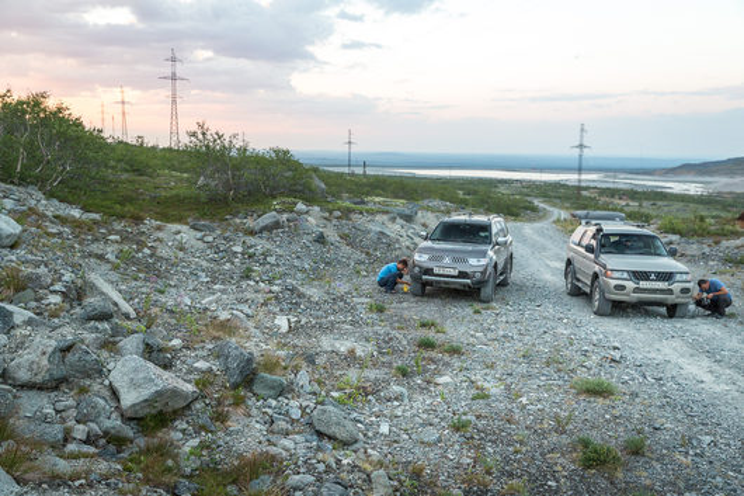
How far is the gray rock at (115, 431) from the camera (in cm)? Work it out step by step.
Edge pixels: (97, 425), (133, 434)
True size ≈ 39.2 cm
Apparent size = √((133 − 97)² + (434 − 425)²) = 37 px
Focal length ≈ 520 px
Distance = focal length × true size / apparent size = 520 × 39.2 / 37 = 550.9 cm
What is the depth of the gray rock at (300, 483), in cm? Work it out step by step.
Edge pixels: (285, 483), (315, 479)
True size ≈ 30.2 cm
Apparent size = √((315 − 285)² + (483 − 479)²) = 30 px
Distance = focal length × true size / apparent size = 520 × 30.2 / 30 = 523.5 cm
